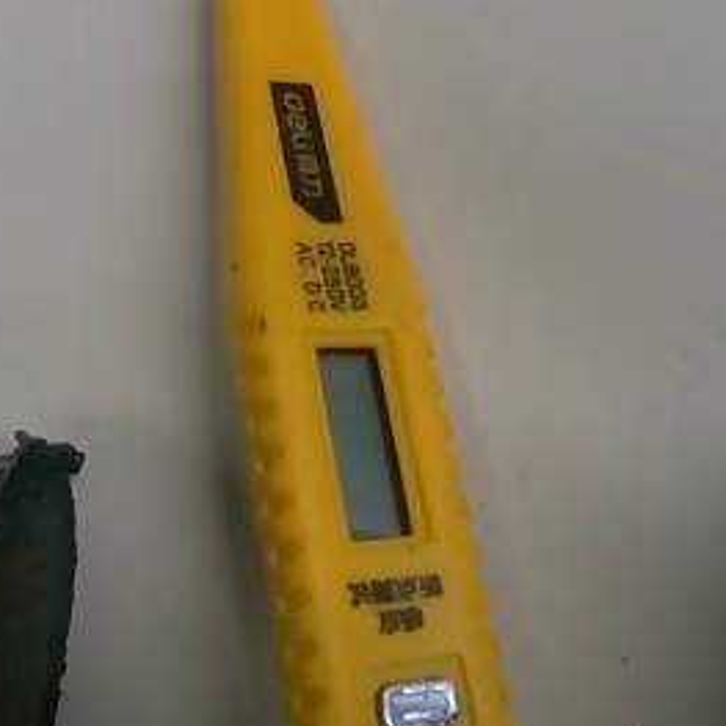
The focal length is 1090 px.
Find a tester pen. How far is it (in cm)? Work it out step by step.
Location: (346, 409)
Edge pixels: (248, 417), (437, 379)
Apparent size = √((437 - 248)² + (417 - 379)²) = 193 px
Actual size ≈ 1.7 cm
Distance = focal length · actual size / apparent size = 1090 · 1.7 / 193 = 9.6 cm
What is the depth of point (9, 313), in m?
0.10
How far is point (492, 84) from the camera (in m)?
0.11
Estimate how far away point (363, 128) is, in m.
0.10
